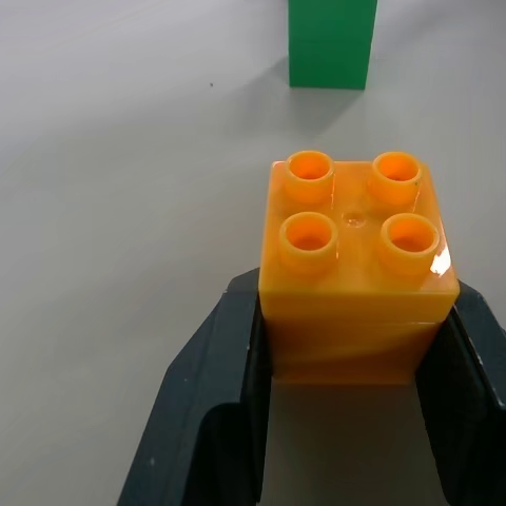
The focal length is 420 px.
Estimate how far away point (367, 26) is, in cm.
14.7
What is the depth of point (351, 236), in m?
0.076
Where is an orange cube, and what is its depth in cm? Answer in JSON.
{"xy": [358, 284], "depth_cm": 6.9}
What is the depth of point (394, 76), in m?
0.175
